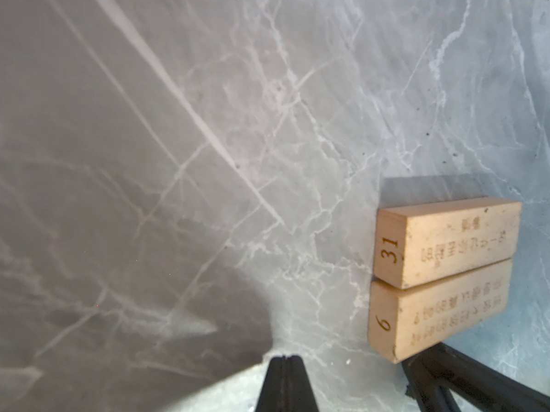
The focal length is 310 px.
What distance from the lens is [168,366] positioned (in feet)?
0.295

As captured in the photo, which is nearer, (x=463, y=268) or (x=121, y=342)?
(x=121, y=342)

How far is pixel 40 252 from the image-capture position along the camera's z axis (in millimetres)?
71

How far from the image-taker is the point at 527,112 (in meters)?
0.150

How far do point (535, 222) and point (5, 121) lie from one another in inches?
9.22

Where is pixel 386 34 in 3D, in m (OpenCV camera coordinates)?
(0.038, -0.055, 0.103)

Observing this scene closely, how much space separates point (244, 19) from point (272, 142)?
0.031 meters

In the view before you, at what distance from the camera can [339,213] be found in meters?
0.107

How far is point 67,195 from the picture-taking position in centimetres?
7.2

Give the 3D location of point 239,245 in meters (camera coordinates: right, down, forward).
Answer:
(-0.011, 0.011, 0.093)

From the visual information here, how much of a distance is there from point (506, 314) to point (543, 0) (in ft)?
0.511

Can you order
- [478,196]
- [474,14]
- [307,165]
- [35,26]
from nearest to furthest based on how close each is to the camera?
1. [35,26]
2. [307,165]
3. [474,14]
4. [478,196]

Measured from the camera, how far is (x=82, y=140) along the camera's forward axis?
0.233 feet

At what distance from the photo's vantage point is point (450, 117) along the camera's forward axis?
4.90 inches

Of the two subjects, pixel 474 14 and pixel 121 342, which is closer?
pixel 121 342

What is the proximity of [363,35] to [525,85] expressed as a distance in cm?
10.4

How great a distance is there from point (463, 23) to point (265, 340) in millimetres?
135

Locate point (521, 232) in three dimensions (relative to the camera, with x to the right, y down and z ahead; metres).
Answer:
(0.139, 0.014, 0.168)

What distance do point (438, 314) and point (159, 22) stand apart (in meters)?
0.131

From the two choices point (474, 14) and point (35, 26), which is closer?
point (35, 26)

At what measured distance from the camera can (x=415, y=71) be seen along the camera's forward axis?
112mm

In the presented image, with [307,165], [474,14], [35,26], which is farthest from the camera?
[474,14]

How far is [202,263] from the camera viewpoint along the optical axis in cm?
8.9
